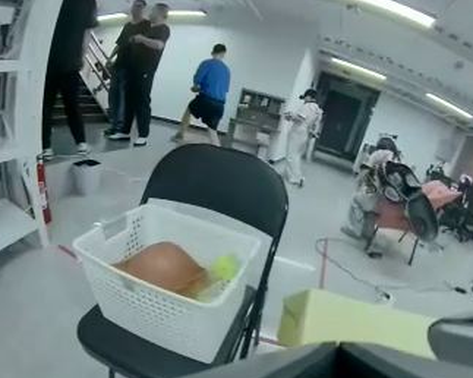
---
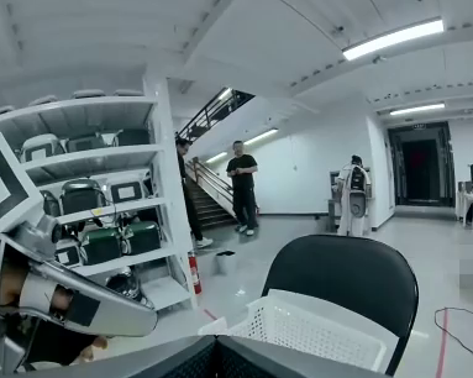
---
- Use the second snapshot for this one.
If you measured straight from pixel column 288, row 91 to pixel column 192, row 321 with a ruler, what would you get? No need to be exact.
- 3.9 m.
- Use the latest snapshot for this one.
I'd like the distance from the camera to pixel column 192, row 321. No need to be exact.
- 1.2 m.
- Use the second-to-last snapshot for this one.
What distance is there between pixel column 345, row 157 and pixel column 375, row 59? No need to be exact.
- 2.3 m.
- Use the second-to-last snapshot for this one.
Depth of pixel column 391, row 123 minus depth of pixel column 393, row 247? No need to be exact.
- 2.5 m.
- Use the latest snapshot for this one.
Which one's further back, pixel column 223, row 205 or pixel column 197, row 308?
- Pixel column 223, row 205.
